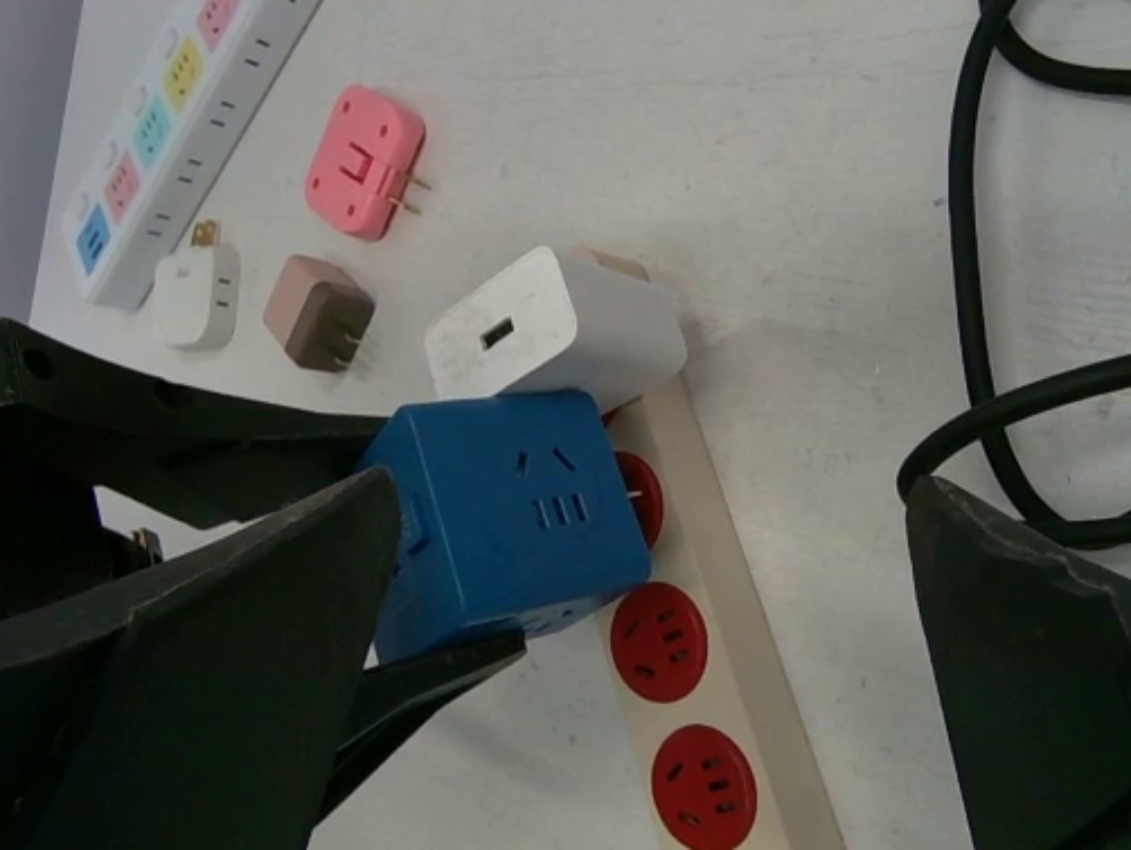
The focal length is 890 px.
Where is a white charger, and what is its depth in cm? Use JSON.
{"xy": [555, 323], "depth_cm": 23.5}
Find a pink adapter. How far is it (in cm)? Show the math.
Position in the image: (359, 176)
Edge pixels: (345, 233), (396, 103)
Size in pixels = √((396 - 345)² + (233 - 103)²) = 140 px
Physical size ≈ 6.5 cm
Distance from the camera = focal length · physical size / size in pixels = 890 · 6.5 / 140 = 41.3 cm
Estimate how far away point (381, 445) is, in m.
0.233
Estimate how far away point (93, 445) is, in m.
0.193
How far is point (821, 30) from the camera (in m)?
0.297
